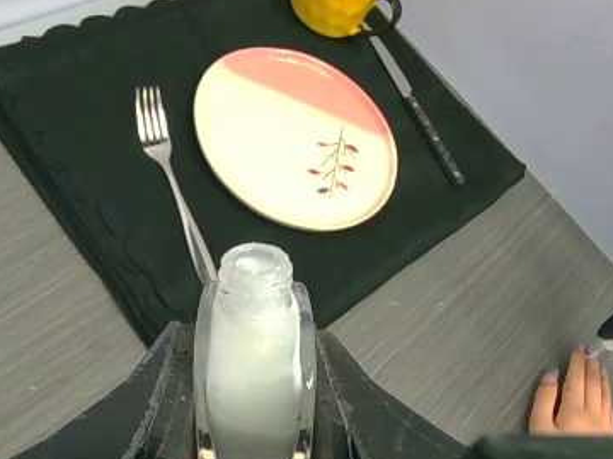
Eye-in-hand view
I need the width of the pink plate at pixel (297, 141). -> Around 0.209m across.
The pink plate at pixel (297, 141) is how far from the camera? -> 0.637m from the camera.
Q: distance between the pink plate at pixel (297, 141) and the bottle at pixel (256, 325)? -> The distance is about 0.539m.
